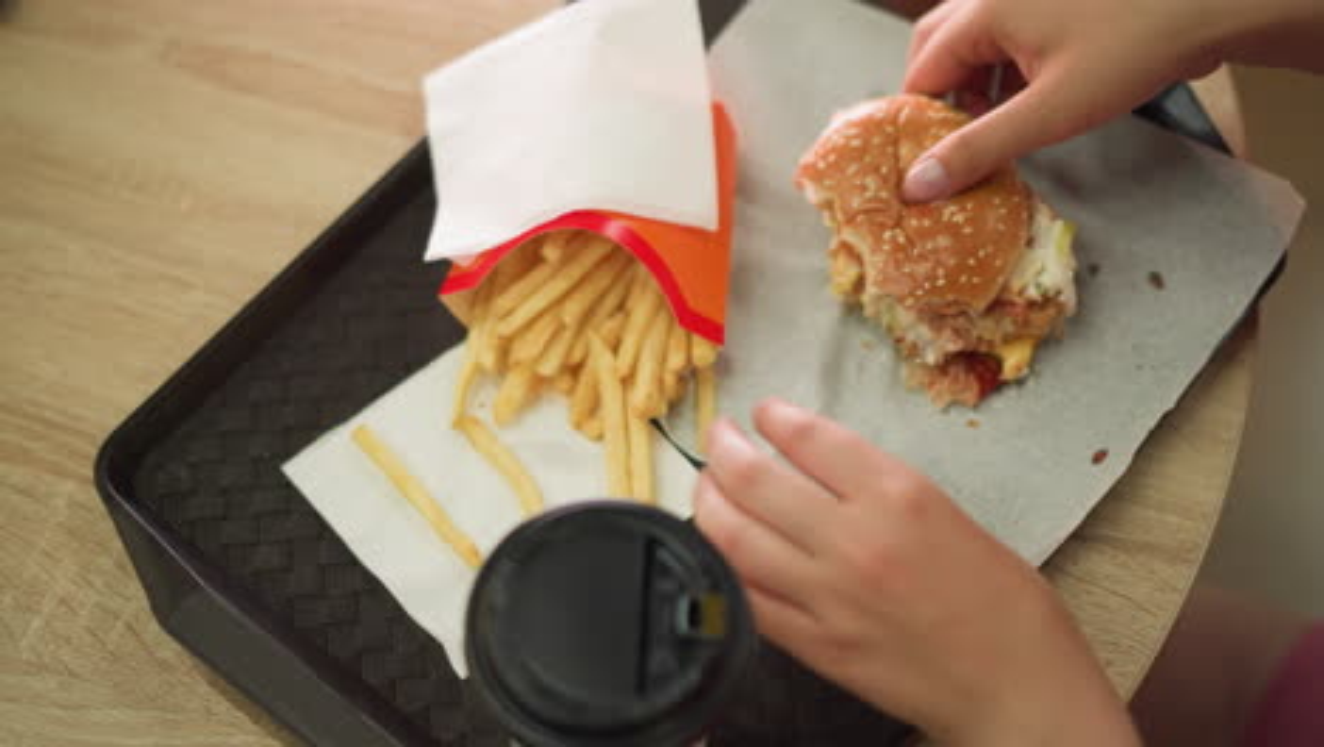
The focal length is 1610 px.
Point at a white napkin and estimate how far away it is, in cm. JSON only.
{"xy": [451, 488], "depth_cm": 58.2}
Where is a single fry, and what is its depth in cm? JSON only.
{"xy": [612, 417], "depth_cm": 58.0}
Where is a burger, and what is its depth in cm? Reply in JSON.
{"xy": [937, 253], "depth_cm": 58.8}
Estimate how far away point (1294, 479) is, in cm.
75.1
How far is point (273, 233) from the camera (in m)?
0.634
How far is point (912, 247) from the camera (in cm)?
59.2
